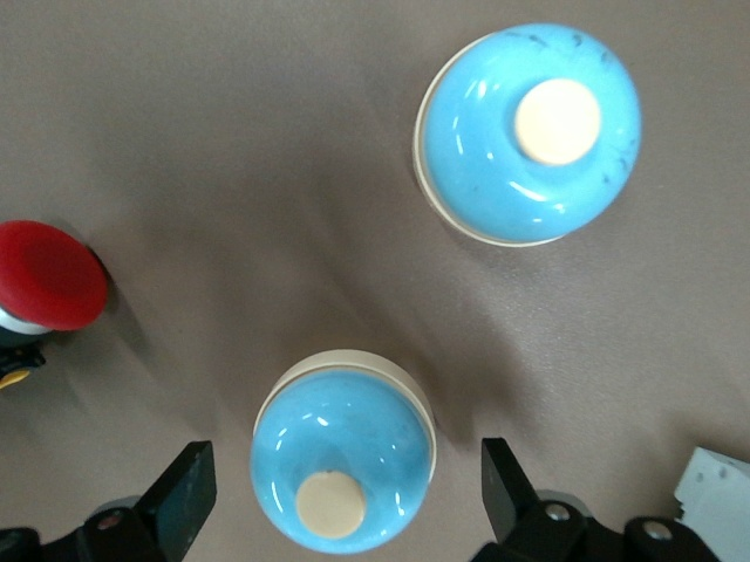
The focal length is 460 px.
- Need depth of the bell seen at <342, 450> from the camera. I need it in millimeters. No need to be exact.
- approximately 129 mm
